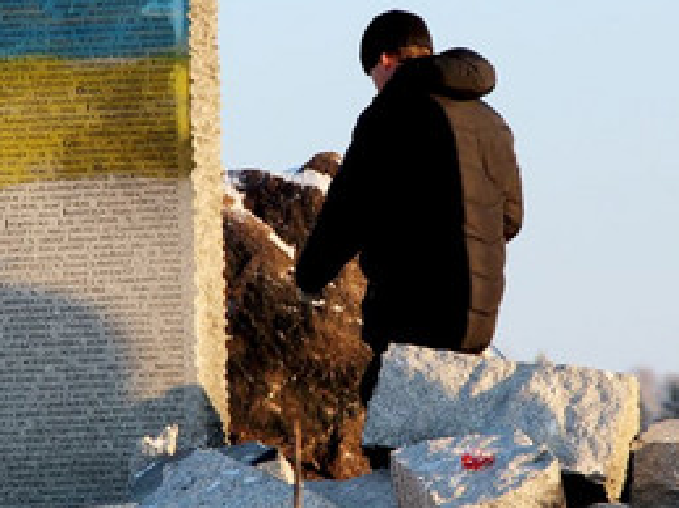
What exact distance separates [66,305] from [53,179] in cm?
51

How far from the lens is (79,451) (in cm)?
1990

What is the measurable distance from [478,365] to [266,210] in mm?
6018

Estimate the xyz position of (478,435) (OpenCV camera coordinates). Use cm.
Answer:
(44, 58, 1619)

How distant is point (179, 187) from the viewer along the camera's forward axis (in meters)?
19.8

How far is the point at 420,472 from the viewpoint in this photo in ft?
51.1

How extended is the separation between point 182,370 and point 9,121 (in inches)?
48.3

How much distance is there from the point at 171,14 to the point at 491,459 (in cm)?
460

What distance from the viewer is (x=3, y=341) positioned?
19978mm

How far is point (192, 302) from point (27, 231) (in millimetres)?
755

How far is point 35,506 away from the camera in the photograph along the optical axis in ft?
65.5

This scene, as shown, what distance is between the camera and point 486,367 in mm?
17442

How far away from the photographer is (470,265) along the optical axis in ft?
59.2

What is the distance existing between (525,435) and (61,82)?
4.12 meters

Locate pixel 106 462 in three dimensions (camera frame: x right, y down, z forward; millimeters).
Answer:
(-912, 815, 19857)

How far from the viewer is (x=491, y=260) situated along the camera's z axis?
18.2 m

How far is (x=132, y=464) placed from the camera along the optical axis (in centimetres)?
1939

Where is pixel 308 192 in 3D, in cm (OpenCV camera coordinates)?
(-15, -28, 2345)
